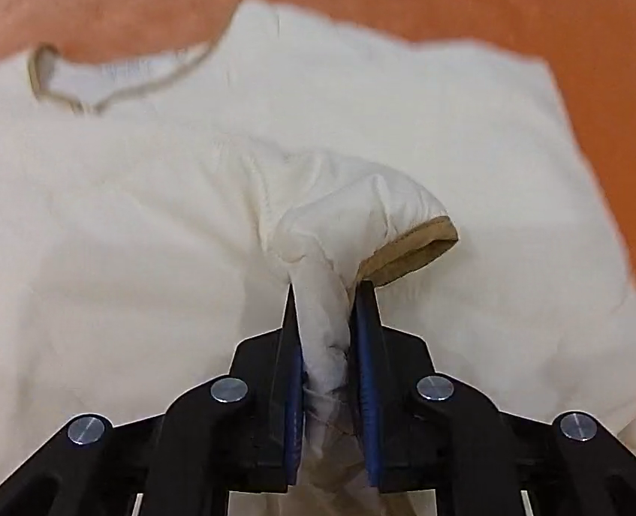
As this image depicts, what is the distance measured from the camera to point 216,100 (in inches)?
8.94

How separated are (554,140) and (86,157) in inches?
9.01

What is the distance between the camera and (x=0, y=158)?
0.229 m

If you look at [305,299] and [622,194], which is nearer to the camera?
[305,299]

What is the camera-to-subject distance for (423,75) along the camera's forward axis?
211 millimetres

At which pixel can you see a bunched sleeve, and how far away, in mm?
(351, 222), 115 mm

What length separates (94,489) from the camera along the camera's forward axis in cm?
5.8

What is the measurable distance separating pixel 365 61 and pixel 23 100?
23.2 centimetres

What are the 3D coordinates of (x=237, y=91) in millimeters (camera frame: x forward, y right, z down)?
(227, -42, -85)

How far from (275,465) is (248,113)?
0.602 feet

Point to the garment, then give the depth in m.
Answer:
(43,250), 0.187 m

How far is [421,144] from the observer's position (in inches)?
7.43

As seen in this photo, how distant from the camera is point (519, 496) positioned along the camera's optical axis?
0.177 feet

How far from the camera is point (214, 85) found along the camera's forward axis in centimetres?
23.5

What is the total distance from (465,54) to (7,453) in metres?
0.271

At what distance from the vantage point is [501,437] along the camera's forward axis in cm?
6.5

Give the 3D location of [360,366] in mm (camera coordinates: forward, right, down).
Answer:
(90, 8, 22)

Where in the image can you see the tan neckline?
(119,82)

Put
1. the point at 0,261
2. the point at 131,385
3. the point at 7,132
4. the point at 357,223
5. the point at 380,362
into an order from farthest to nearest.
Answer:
the point at 7,132 → the point at 0,261 → the point at 131,385 → the point at 357,223 → the point at 380,362

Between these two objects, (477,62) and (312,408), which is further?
(477,62)
